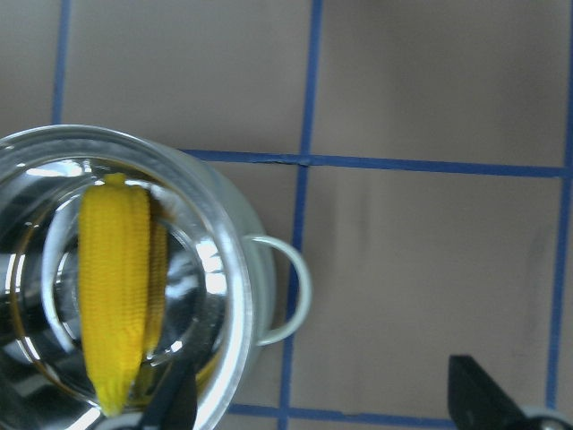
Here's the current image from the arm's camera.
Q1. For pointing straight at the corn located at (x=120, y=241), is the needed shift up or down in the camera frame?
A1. up

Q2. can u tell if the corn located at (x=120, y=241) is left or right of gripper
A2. left

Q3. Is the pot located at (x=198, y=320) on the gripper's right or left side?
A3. left

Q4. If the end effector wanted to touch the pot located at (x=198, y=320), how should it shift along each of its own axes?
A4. 3.4 inches to the left / 1.7 inches down / 6.7 inches forward

